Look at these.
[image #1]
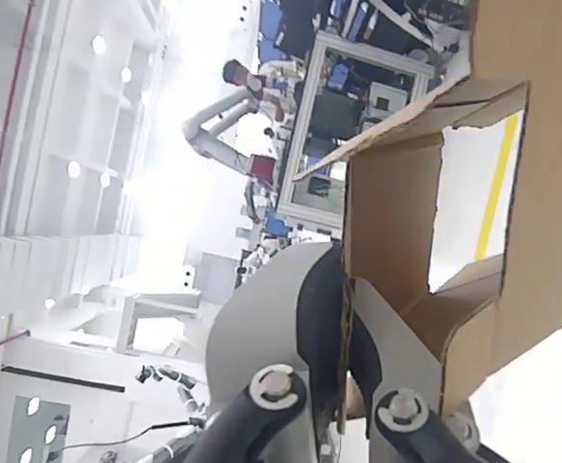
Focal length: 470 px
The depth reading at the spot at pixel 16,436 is 621 cm.
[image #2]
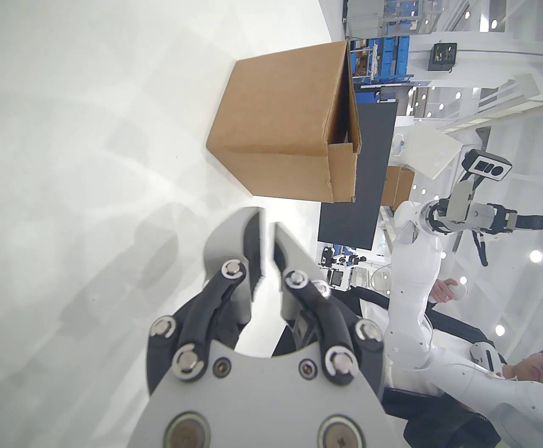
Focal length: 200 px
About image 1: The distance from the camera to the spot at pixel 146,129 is 744 cm.
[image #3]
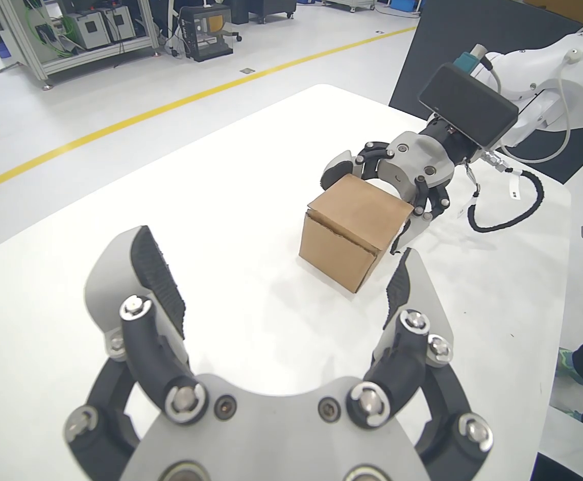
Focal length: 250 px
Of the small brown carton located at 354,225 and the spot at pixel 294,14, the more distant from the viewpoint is the spot at pixel 294,14.
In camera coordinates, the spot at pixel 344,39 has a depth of 323 cm.
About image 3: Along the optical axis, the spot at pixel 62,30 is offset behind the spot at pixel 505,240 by 155 cm.
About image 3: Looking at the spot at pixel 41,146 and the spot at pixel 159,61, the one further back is the spot at pixel 159,61.
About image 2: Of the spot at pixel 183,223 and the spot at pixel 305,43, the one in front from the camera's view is the spot at pixel 183,223.
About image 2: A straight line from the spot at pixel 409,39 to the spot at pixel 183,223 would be 848 cm long.
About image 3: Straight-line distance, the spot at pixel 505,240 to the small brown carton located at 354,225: 28 cm.
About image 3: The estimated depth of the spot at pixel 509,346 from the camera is 26 cm.
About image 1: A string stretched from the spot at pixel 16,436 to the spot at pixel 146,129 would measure 465 cm.
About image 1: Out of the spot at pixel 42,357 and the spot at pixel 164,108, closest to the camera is the spot at pixel 42,357.
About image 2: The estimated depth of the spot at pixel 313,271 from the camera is 9 cm.
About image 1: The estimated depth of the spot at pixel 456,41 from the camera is 296 cm.
